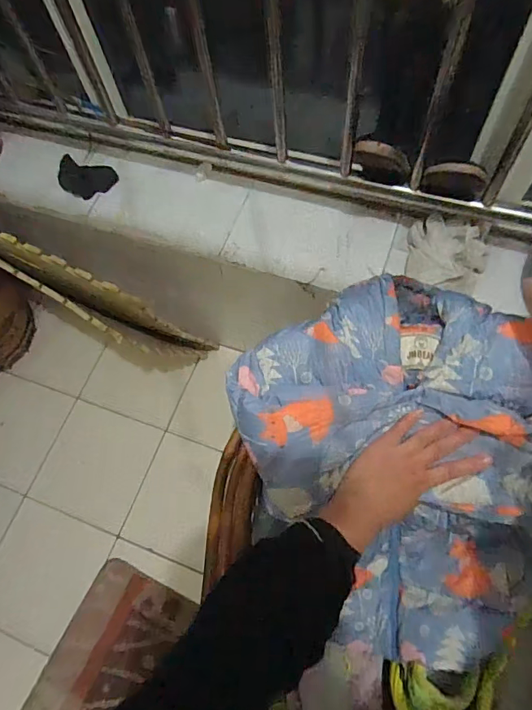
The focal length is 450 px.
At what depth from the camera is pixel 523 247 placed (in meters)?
0.860

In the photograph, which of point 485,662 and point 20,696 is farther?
point 20,696

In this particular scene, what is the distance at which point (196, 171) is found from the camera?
1002 millimetres

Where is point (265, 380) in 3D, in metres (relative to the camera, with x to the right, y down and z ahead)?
(0.000, 0.028, 0.490)

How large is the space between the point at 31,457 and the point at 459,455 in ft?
3.810

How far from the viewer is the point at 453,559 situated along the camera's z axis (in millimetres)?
615

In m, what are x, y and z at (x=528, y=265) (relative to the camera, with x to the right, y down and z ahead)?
(0.481, -0.163, 0.833)

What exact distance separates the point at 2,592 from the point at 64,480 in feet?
0.943

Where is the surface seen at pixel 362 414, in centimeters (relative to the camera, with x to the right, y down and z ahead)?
(9.8, 6.1, 46.2)

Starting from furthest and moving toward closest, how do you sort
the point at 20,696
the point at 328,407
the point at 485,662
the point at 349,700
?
the point at 20,696 → the point at 349,700 → the point at 485,662 → the point at 328,407

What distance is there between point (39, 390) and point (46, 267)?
1.868 feet

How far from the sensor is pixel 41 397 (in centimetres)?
130.0

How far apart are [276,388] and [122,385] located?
0.943m

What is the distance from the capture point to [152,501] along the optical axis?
1.225 metres

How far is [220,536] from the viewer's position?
51.5cm

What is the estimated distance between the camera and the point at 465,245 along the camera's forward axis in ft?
2.738

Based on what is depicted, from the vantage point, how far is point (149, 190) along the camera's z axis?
101.0cm

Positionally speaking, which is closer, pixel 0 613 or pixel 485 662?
pixel 485 662

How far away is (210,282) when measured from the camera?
1258 millimetres

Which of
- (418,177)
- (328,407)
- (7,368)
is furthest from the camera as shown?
(7,368)

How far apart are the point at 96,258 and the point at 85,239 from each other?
0.050m

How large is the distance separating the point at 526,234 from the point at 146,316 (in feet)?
2.450

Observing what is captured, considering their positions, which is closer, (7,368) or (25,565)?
(25,565)
